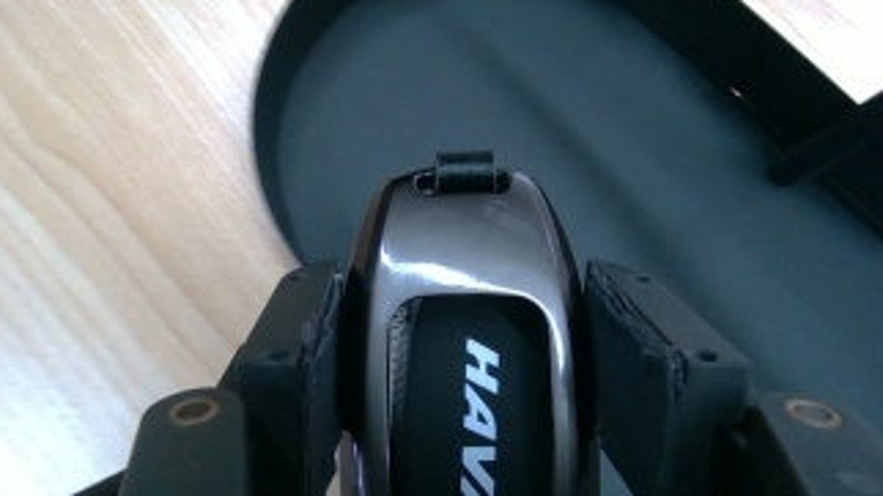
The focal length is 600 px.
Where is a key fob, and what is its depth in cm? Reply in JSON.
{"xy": [467, 448], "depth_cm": 8.1}
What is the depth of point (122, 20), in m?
0.220
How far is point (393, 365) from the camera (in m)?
0.082
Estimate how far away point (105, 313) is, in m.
0.200
